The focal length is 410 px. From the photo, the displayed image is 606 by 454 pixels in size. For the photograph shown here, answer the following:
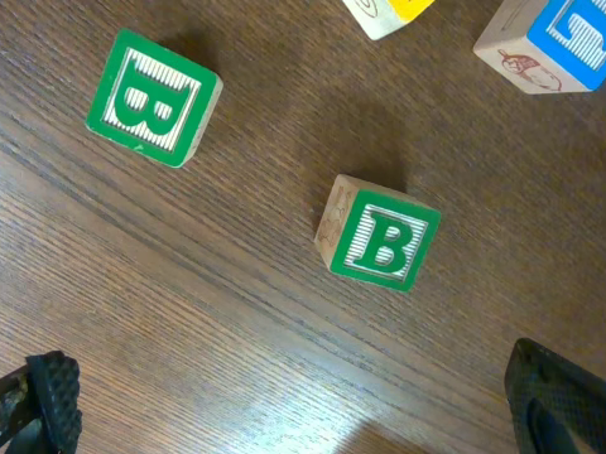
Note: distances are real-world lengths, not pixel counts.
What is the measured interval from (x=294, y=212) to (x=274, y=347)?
0.060 meters

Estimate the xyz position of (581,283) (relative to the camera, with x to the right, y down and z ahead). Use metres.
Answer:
(0.123, 0.025, 0.187)

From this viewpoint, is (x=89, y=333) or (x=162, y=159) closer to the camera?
(x=162, y=159)

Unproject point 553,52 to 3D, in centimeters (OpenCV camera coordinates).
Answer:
(7.5, -5.2, 12.6)

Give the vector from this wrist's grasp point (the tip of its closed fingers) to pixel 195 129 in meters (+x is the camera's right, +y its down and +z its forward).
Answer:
(-0.026, -0.063, 0.025)

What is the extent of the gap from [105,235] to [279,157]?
2.89 inches

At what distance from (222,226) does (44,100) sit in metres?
0.077

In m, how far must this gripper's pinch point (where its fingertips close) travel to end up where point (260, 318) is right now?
0.078

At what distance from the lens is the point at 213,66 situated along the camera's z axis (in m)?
0.143

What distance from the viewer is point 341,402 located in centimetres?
18.8

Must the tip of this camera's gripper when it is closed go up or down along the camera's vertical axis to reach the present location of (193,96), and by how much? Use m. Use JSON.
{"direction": "up", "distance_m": 0.072}

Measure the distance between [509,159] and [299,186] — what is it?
8.4 centimetres

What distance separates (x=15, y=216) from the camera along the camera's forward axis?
0.483 feet

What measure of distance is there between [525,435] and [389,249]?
0.065 meters

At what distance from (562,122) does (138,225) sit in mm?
170

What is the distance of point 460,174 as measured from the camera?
166 mm

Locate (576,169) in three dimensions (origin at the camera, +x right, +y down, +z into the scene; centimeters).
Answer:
(11.1, -2.3, 17.2)

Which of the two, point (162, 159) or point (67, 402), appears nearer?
point (67, 402)

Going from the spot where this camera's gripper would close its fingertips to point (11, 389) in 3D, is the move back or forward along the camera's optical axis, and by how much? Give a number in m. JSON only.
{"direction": "back", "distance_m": 0.026}

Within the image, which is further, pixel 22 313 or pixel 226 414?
pixel 226 414

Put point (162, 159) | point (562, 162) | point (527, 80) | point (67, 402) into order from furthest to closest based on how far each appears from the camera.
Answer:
point (562, 162) → point (527, 80) → point (162, 159) → point (67, 402)

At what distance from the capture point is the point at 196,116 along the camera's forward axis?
0.119 metres

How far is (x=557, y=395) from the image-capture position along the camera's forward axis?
7.4 cm

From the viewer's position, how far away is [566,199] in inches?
6.88

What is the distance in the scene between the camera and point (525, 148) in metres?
0.166

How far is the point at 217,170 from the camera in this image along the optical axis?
0.502 ft

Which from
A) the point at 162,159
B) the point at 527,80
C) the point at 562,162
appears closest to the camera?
the point at 162,159
